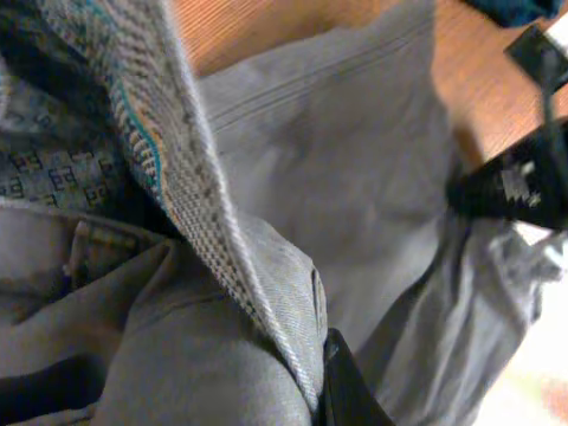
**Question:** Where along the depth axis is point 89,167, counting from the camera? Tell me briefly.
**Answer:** The camera is 223 mm from point 89,167.

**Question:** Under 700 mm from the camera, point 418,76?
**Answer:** yes

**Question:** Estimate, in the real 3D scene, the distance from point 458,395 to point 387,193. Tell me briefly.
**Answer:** Roughly 161 mm.

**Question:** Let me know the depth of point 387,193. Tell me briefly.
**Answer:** Estimated at 275 mm.

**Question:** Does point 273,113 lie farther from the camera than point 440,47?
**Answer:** no

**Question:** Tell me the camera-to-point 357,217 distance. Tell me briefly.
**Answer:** That's 265 mm.

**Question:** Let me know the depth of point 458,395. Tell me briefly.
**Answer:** About 276 mm from the camera.

